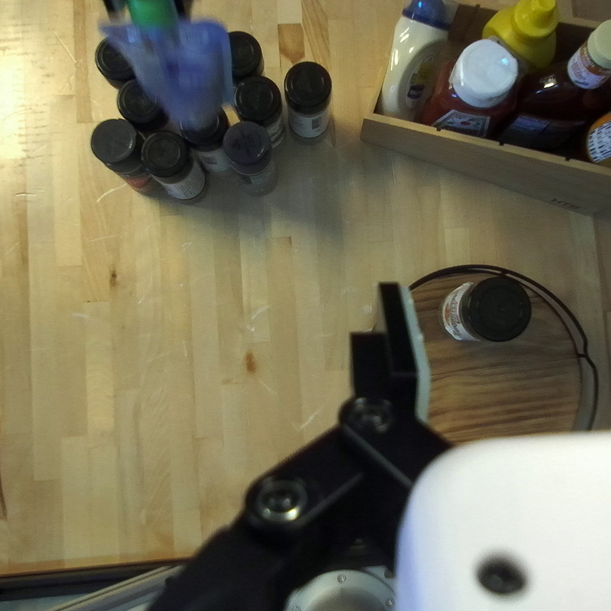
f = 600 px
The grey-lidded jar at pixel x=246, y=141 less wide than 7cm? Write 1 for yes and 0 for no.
1
